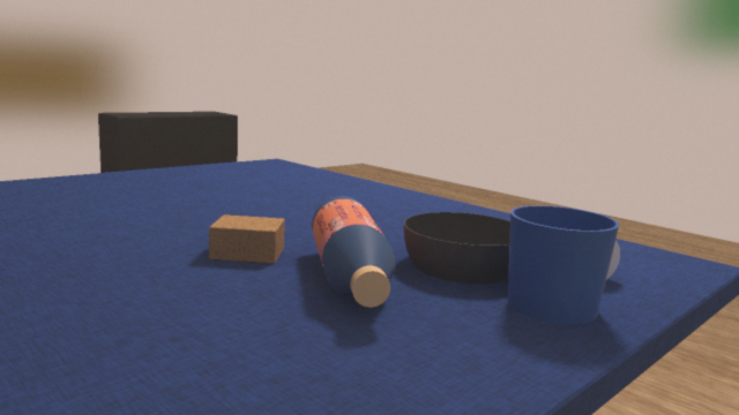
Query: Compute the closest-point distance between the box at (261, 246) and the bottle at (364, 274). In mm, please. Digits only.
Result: 31
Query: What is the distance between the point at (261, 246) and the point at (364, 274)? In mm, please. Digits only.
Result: 179
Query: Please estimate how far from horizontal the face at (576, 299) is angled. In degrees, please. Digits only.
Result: 86
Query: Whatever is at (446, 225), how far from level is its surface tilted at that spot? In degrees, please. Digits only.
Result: 80
